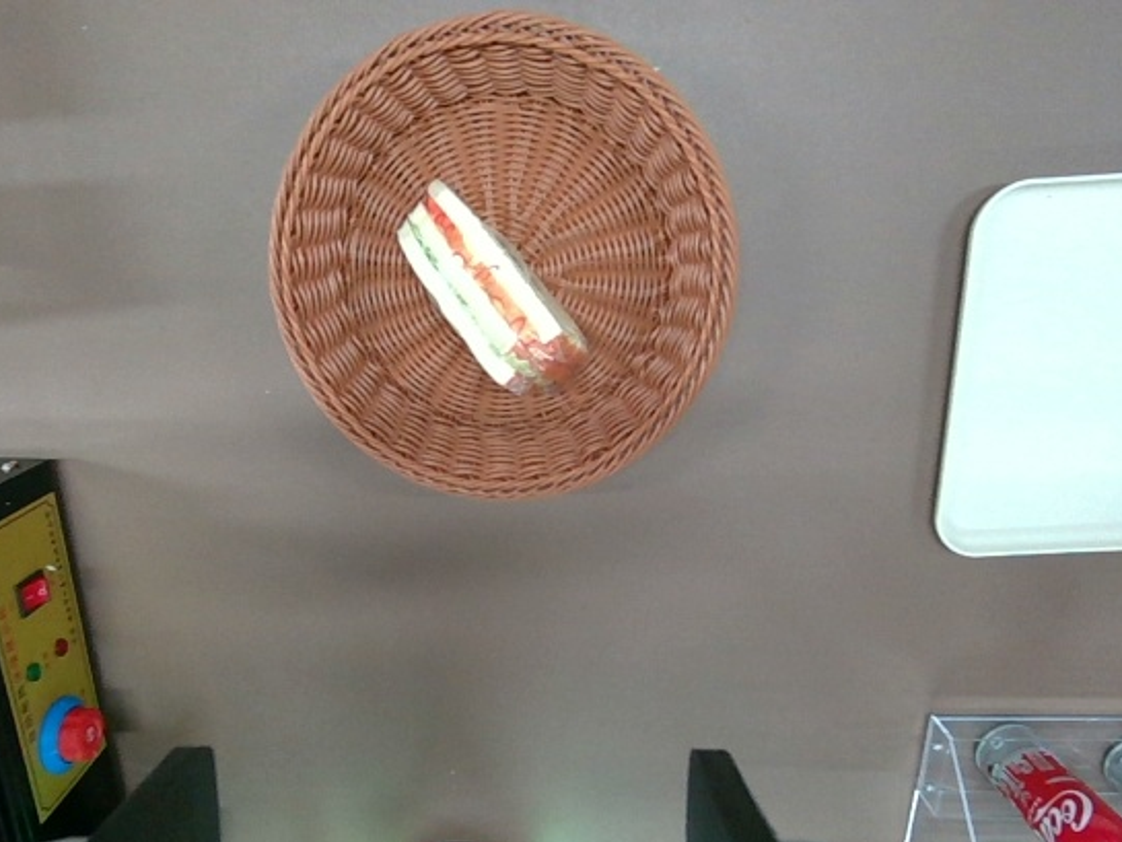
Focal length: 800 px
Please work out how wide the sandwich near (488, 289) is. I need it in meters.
0.053 m
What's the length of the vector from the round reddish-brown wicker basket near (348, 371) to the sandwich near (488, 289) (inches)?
5.3 in
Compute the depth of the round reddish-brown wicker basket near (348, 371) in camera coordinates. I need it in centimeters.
54.5 cm
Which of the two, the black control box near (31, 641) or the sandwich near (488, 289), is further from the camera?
the black control box
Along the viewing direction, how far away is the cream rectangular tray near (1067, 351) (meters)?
0.554 m
